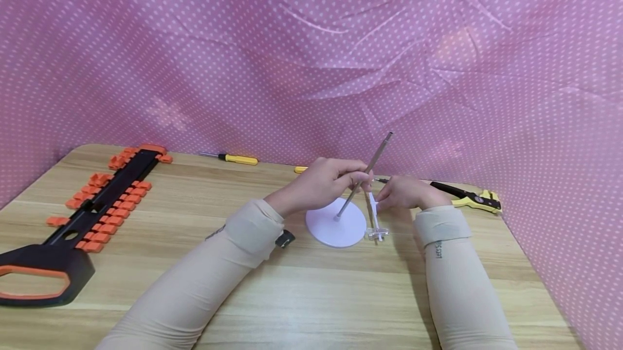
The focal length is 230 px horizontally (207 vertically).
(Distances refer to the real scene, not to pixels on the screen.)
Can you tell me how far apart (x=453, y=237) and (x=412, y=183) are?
11.7 cm

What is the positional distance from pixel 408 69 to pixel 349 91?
0.104 meters

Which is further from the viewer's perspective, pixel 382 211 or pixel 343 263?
pixel 382 211

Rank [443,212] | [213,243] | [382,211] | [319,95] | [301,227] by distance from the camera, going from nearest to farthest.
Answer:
[213,243], [443,212], [319,95], [301,227], [382,211]

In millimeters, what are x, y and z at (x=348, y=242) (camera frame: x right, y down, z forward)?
(63, 144, 455)

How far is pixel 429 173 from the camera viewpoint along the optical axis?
621 mm

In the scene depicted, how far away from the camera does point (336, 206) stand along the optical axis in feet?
1.657

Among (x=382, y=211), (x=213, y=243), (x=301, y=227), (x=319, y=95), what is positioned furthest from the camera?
(x=382, y=211)

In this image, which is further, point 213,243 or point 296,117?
point 296,117

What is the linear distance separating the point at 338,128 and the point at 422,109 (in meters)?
0.167

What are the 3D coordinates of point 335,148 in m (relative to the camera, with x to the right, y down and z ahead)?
(0.046, -0.069, 0.533)

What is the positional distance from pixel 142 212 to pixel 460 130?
2.188 ft

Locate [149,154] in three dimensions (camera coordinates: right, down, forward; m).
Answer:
(-0.371, -0.052, 0.521)

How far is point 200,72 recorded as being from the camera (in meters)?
0.389

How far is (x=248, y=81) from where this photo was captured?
0.418 m

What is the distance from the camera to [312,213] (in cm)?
48.6

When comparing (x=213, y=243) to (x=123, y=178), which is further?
(x=123, y=178)

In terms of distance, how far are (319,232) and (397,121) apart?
291 millimetres

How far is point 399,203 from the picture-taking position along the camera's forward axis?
1.463 feet

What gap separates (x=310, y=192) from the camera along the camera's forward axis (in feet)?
1.030

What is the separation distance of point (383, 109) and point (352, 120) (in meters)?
0.063

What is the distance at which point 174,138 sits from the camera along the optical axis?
20.52 inches

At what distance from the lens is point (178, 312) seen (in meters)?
0.252
